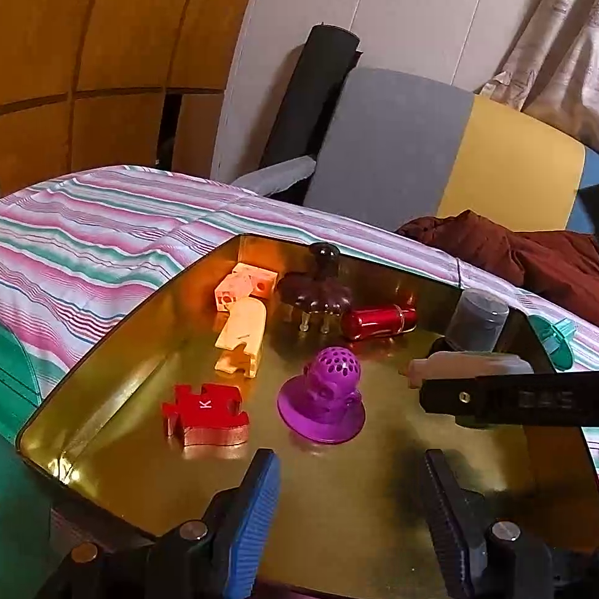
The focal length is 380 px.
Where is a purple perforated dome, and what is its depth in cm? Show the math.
Pixel: (323, 395)
Edge pixels: (316, 354), (324, 444)
Size in pixels = sqrt((324 - 316)^2 + (444 - 354)^2) = 90 px
True size ≈ 5.3 cm
Depth = focal length * true size / size in pixels = 380 * 5.3 / 90 = 22.4 cm
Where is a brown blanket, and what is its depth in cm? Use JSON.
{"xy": [511, 254], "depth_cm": 55.8}
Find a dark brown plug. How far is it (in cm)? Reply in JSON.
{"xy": [314, 291], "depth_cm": 28.8}
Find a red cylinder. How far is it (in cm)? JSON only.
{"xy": [379, 321], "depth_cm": 30.5}
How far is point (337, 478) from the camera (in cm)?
20.0
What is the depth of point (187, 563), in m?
0.064
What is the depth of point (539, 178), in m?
0.894
